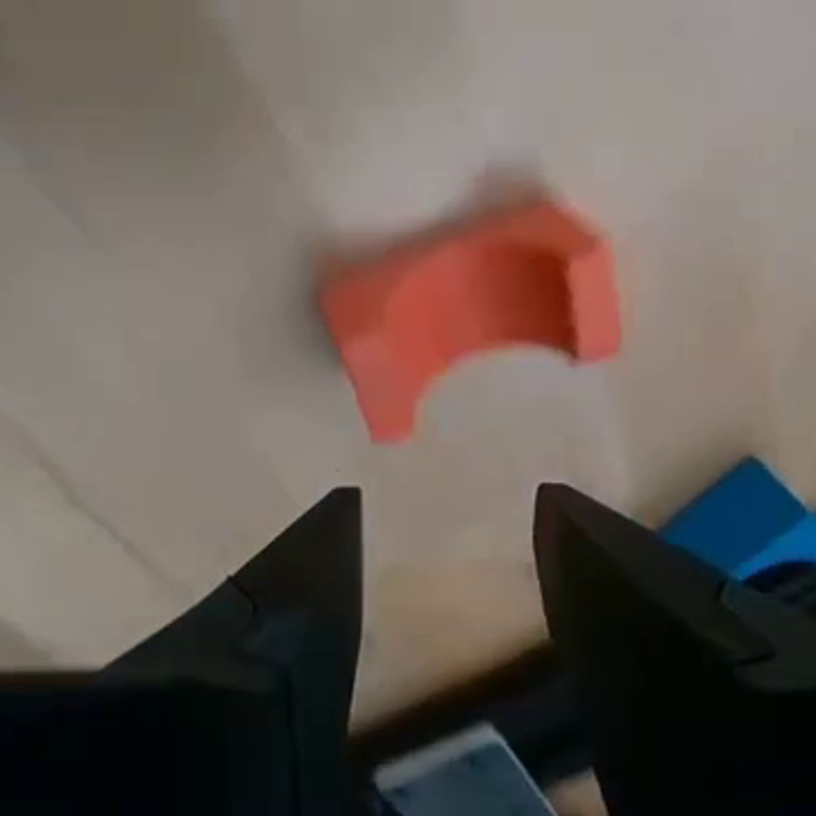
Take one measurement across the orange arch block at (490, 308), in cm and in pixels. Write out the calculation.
Physical size: about 6.5 cm
Endpoints: (346, 365), (612, 261)
Size in pixels = sqrt((612 - 346)^2 + (365 - 261)^2) = 286 px
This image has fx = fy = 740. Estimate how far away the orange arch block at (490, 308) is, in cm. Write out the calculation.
Depth = focal length * physical size / size in pixels = 740 * 6.5 / 286 = 16.8 cm
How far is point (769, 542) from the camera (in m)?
0.241
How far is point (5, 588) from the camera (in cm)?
21.9
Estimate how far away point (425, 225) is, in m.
0.178
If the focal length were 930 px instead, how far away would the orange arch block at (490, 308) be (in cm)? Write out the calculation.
Depth = focal length * physical size / size in pixels = 930 * 6.5 / 286 = 21.1 cm
